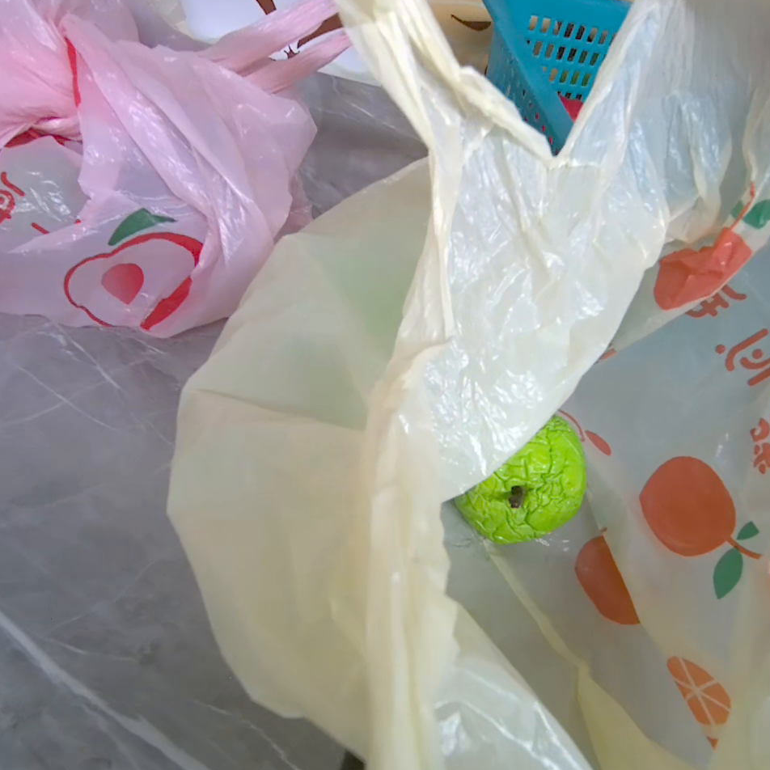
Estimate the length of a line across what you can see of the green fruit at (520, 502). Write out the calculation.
Actual size: about 5.6 cm
Endpoints: (483, 534), (582, 450)
Size in the image = sqrt((582 - 483)^2 + (534 - 450)^2) = 130 px
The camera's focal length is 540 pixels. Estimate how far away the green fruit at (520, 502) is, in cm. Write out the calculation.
Distance = focal length * actual size / size in the image = 540 * 5.6 / 130 = 23.3 cm
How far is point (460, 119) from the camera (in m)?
0.11
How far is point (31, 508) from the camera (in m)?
0.23
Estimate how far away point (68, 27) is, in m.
0.21
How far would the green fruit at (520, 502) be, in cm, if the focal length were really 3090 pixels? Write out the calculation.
Distance = focal length * actual size / size in the image = 3090 * 5.6 / 130 = 133.1 cm
